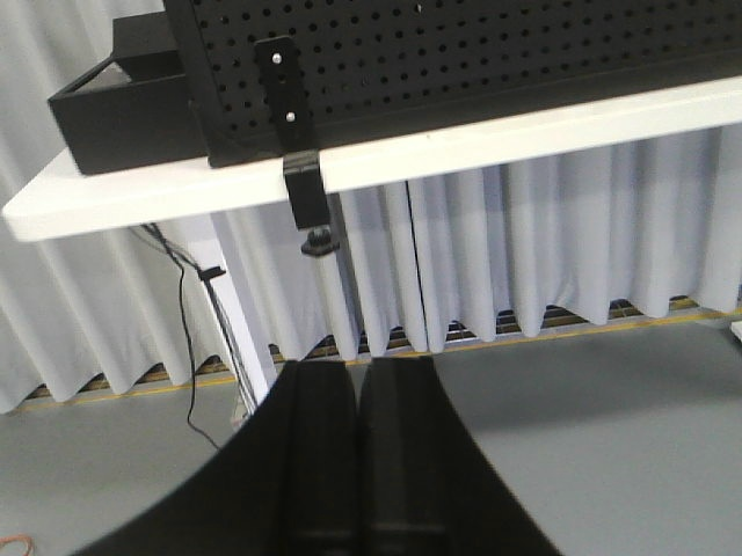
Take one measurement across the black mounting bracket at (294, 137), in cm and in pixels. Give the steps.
Actual span ~ 18.6 cm
Edges: (273, 39), (321, 256)
Apparent span = sqrt((321 - 273)**2 + (256 - 39)**2) = 222 px
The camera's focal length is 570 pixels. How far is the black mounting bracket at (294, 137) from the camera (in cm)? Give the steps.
Depth = focal length * actual span / apparent span = 570 * 18.6 / 222 = 47.8 cm
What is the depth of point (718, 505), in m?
1.025
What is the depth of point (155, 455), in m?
1.337
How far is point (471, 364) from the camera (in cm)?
143.6
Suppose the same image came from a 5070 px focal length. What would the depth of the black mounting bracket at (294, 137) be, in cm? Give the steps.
Depth = focal length * actual span / apparent span = 5070 * 18.6 / 222 = 424.8 cm
